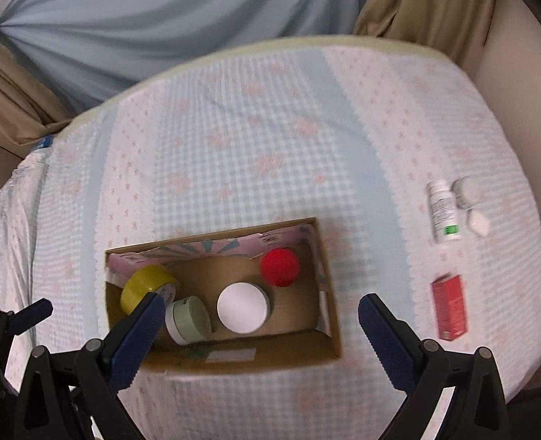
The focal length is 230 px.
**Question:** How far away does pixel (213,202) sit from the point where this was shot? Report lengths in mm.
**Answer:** 378 mm.

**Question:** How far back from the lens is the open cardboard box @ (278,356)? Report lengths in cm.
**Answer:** 24.2 cm.

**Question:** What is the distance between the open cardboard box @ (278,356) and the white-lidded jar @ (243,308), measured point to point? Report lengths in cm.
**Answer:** 7.7 cm.

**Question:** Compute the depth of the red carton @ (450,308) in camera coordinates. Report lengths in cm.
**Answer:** 24.7 cm.

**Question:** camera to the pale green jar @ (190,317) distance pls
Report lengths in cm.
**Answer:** 26.7 cm.

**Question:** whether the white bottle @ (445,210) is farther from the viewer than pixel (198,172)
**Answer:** No.

